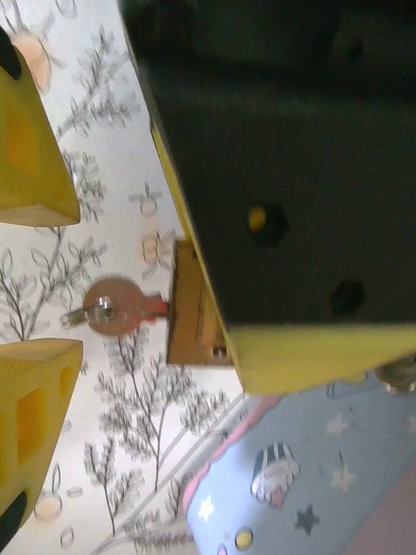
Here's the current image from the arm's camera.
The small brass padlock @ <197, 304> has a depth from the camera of 8.0cm.
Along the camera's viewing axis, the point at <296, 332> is 5.5cm out.
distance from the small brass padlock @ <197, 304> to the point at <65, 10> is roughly 10.7cm
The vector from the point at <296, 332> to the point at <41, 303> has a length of 9.4cm.
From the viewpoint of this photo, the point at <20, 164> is 7.2cm away.
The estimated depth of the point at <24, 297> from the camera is 11.8cm.
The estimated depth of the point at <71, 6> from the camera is 11.7cm.
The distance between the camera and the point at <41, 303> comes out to 12.0cm.
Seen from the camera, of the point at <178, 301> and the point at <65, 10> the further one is the point at <65, 10>.
